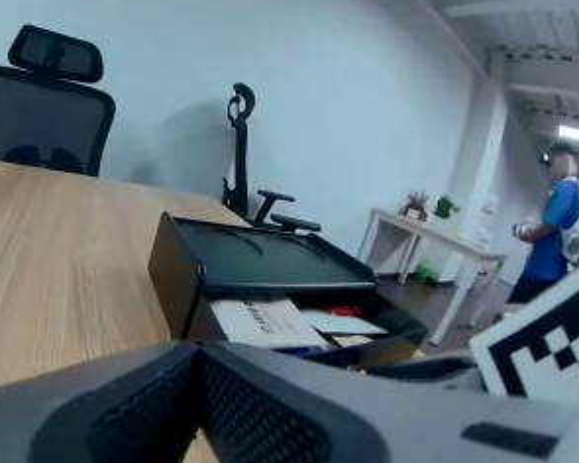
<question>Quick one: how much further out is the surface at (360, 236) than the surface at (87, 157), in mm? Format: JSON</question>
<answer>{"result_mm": 1811}</answer>
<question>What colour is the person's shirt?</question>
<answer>The person's shirt is blue.</answer>
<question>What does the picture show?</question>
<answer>A gripper's view of a wooden desk with a black organizer whose drawer is open, with office chairs, a white table with plants and a person in the background.</answer>
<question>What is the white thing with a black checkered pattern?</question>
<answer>It is a printed marker, like those used for camera tracking.</answer>
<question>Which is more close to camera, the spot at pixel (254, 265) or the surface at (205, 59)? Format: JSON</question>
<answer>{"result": "spot at pixel (254, 265)"}</answer>
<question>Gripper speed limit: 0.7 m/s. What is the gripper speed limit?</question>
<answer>The gripper speed limit is 0.7 m/s.</answer>
